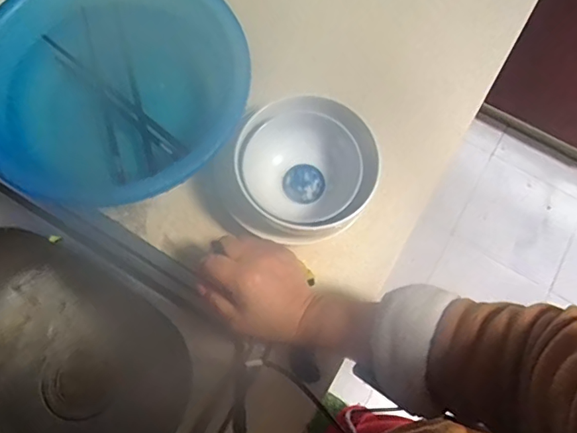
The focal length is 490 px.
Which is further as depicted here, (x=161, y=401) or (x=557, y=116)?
(x=557, y=116)

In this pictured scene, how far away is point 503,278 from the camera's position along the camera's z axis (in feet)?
4.58

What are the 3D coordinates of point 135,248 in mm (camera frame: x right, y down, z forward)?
(-175, 36, 557)

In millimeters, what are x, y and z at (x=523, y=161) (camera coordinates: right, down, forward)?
(695, -164, 1481)

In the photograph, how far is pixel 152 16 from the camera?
567 mm

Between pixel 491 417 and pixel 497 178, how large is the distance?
120.2 centimetres

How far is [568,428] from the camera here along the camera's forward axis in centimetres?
29.8

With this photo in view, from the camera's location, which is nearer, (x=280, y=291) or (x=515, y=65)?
(x=280, y=291)

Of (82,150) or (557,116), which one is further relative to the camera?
(557,116)

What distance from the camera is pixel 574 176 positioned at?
147.7 centimetres

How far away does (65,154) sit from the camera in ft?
1.85

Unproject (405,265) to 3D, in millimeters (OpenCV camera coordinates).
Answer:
(336, 141, 1435)

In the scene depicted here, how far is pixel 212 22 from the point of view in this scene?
21.41 inches

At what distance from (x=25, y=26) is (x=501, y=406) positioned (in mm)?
609

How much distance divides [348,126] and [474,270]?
1.03 metres

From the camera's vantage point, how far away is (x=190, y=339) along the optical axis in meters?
0.56

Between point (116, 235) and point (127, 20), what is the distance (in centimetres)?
25.4

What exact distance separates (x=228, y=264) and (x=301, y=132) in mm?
173

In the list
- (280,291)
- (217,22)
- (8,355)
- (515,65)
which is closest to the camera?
(280,291)

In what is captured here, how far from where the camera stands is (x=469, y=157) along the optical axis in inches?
57.15

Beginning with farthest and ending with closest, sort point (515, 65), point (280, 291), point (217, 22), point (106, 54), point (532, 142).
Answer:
point (532, 142) > point (515, 65) > point (106, 54) > point (217, 22) > point (280, 291)

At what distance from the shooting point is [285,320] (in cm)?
46.0

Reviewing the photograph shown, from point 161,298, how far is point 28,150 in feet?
0.75
